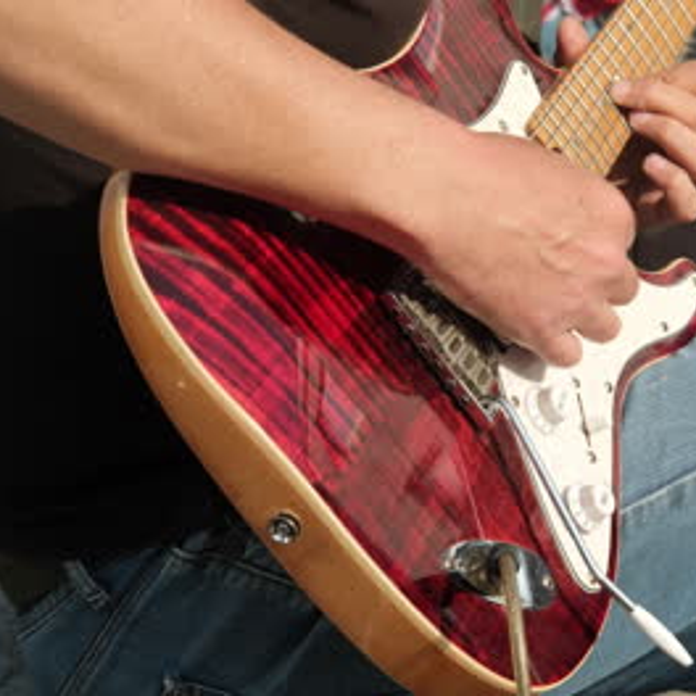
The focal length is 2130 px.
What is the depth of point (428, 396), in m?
1.060
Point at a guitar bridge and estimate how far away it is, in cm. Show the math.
Pixel: (446, 338)
Edge pixels: (396, 278), (496, 396)
Apparent size = sqrt((496 - 396)^2 + (396 - 278)^2) = 155 px
True size: about 7.8 cm
Distance from the camera = focal length * true size / apparent size = 2130 * 7.8 / 155 = 107.2 cm
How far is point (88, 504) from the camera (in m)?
1.070
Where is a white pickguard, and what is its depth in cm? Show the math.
Pixel: (583, 386)
Edge pixels: (520, 64), (594, 586)
Apparent size = sqrt((594 - 520)^2 + (586 - 64)^2) = 527 px
True size: about 27.9 cm
Distance from the camera = focal length * true size / apparent size = 2130 * 27.9 / 527 = 112.8 cm
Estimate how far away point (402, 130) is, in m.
1.015
